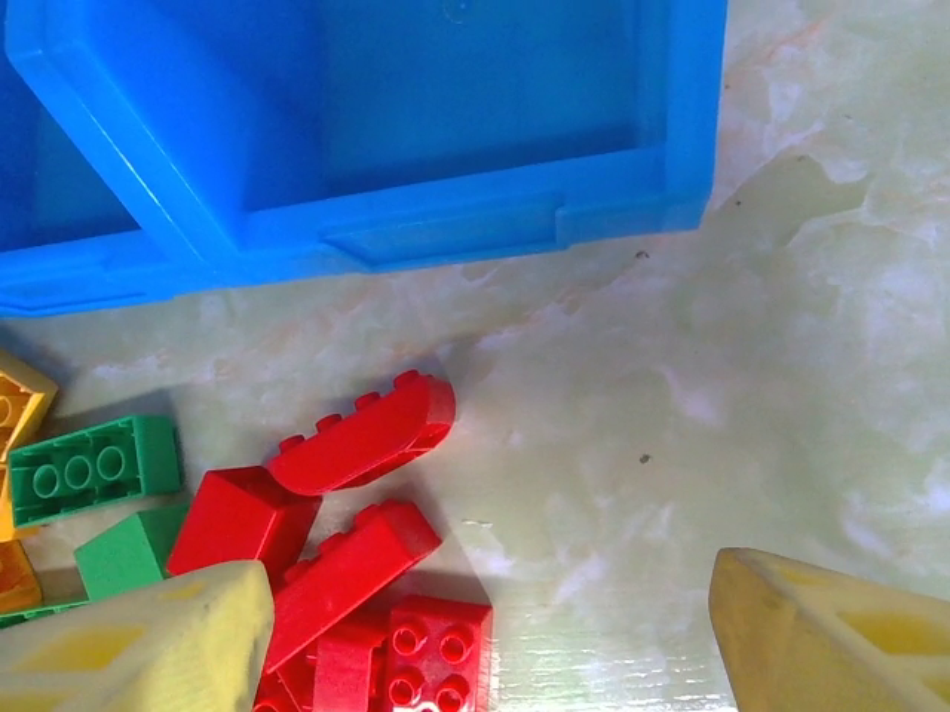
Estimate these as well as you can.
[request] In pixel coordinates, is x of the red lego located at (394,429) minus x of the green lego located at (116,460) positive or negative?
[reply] Positive.
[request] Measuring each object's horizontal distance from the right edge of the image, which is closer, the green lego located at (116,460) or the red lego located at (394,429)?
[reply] The red lego.
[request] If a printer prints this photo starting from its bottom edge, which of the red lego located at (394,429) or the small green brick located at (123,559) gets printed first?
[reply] The small green brick.
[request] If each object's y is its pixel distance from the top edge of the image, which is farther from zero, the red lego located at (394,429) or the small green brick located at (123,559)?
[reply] The small green brick.
